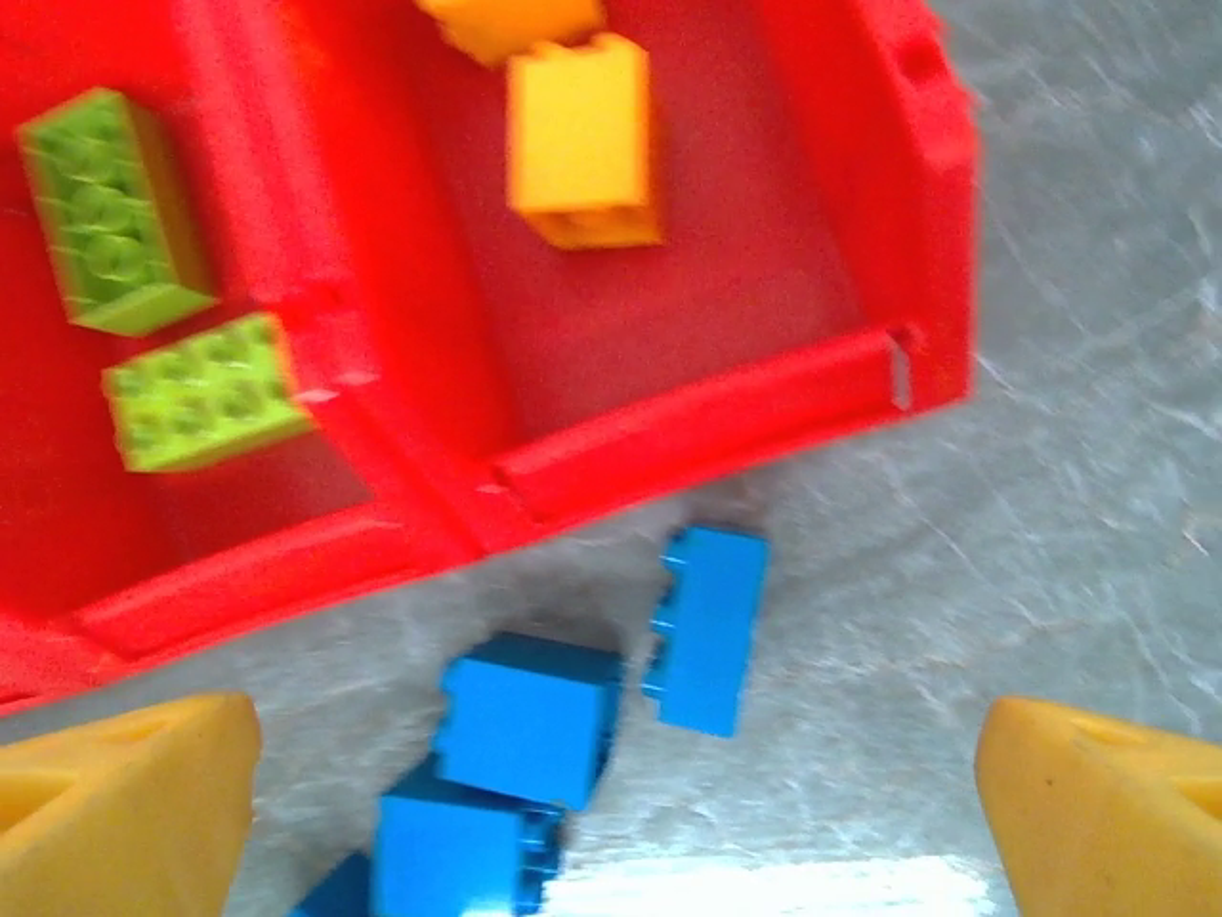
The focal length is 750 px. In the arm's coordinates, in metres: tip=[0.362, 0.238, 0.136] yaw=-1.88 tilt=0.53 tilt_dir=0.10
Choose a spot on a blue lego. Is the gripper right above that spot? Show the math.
Blue lego: pixel (707, 612)
Going straight down, the gripper lands at: (703, 613)
Gap right in the picture: about 0.000 m
Gap up in the picture: about 0.000 m
Picture right, in the arm's axes = (cos(yaw), sin(yaw)) = (cos(-1.88), sin(-1.88)) = (-0.304, -0.953)
Picture up, in the arm's axes = (-sin(yaw), cos(yaw)) = (0.953, -0.304)
Move = gap right * picture right + gap up * picture up = 0.000 * (-0.304, -0.953) + 0.000 * (0.953, -0.304) = (0.000, 0.000) m
New position = tip + move = (0.362, 0.238) + (0.000, 0.000) = (0.362, 0.238) m
Length of the move = sqrt(0.000^2 + 0.000^2) = 0.000 m
Lined up (within 0.02 m)? 0.000 < 0.02, so yes
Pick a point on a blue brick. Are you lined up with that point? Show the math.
Blue brick: pixel (461, 851)
Going straight down, the gripper lands at: (703, 613)
Gap right in the picture: about -0.062 m
Gap up in the picture: about -0.063 m
Picture right, in the arm's axes = (cos(yaw), sin(yaw)) = (cos(-1.88), sin(-1.88)) = (-0.304, -0.953)
Picture up, in the arm's axes = (-sin(yaw), cos(yaw)) = (0.953, -0.304)
Move = gap right * picture right + gap up * picture up = -0.062 * (-0.304, -0.953) + (-0.063) * (0.953, -0.304) = (-0.041, 0.078) m
New position = tip + move = (0.362, 0.238) + (-0.041, 0.078) = (0.321, 0.316) m
Length of the move = sqrt((-0.041)^2 + 0.078^2) = 0.088 m
Lined up (within 0.02 m)? 0.088 >= 0.02, so no
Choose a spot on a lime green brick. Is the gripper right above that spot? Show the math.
Lime green brick: pixel (100, 163)
Going straight down, the gripper lands at: (703, 613)
Gap right in the picture: about -0.177 m
Gap up in the picture: about 0.123 m
Picture right, in the arm's axes = (cos(yaw), sin(yaw)) = (cos(-1.88), sin(-1.88)) = (-0.304, -0.953)
Picture up, in the arm's axes = (-sin(yaw), cos(yaw)) = (0.953, -0.304)
Move = gap right * picture right + gap up * picture up = -0.177 * (-0.304, -0.953) + 0.123 * (0.953, -0.304) = (0.171, 0.131) m
New position = tip + move = (0.362, 0.238) + (0.171, 0.131) = (0.533, 0.369) m
Length of the move = sqrt(0.171^2 + 0.131^2) = 0.215 m
Lined up (within 0.02 m)? 0.215 >= 0.02, so no
